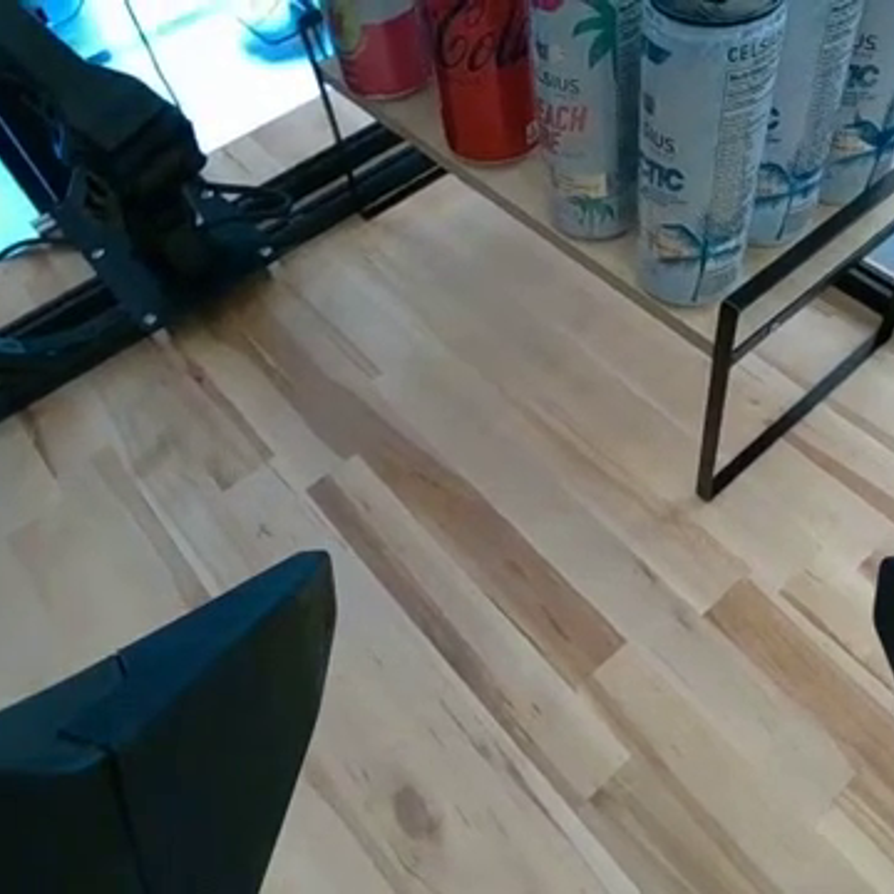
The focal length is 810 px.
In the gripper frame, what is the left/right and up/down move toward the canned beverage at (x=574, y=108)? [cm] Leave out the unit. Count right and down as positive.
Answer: (0.1, -7.3)
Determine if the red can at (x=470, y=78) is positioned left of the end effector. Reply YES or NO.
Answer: YES
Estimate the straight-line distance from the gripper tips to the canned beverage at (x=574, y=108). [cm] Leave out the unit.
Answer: 34.1
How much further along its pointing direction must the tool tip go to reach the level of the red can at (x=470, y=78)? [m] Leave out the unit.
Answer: 0.407
